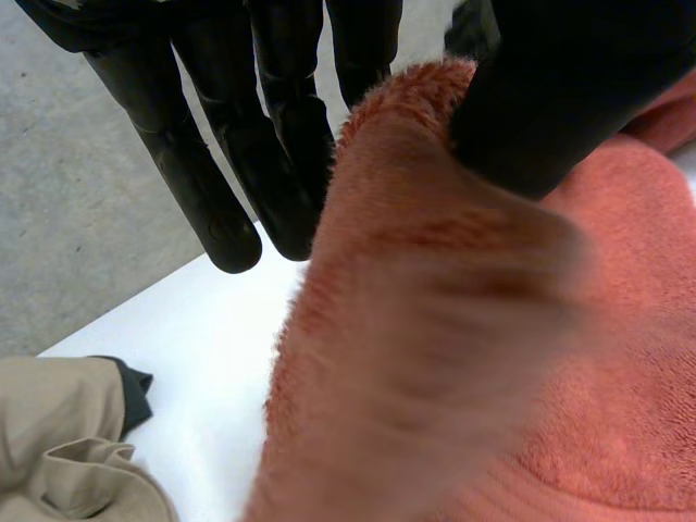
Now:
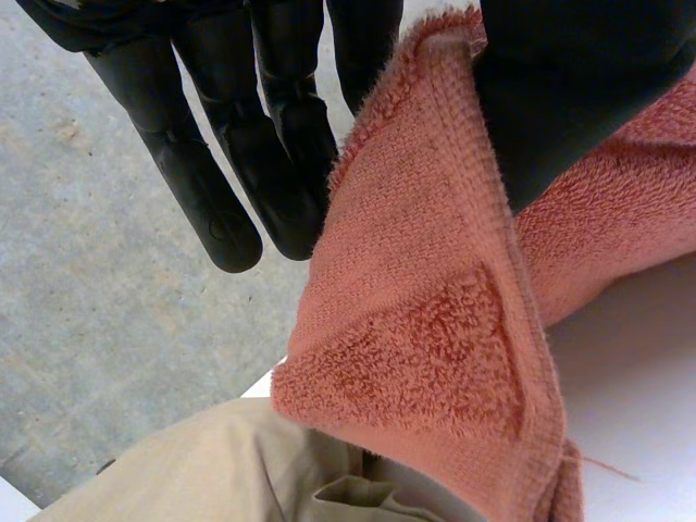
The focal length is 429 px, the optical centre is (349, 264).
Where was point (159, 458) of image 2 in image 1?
out of view
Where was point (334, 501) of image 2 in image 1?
[63, 458]
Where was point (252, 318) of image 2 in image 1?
[79, 269]
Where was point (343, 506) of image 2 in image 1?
[70, 461]
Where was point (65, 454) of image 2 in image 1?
out of view
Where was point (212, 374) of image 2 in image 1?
[26, 319]
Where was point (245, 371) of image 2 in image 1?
[65, 320]
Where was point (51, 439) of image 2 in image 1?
out of view
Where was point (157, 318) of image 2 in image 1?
out of view
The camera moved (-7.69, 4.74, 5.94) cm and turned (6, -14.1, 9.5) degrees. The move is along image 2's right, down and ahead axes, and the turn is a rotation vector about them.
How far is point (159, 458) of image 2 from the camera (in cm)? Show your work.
Match in image 1: out of view, so can't triangulate
Depth by eye: about 27.1 cm
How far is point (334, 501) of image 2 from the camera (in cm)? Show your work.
Match in image 1: (63, 458)
Lens distortion: small
Without the rotation = (63, 458) rotated by (-6, 14.1, -9.5) degrees = (220, 523)
Disparity in x = 220 - 334 = -114 px
Pixels from centre = 220 - 349 = -129 px
Depth = (focal length * move right - pixels from centre * move ahead) / disparity = (429 * (-7.69) - (-129) * 5.94) / (-114) = (-3299.01 - (-766.26)) / (-114) = -2532.75 / (-114) = 22.2 cm
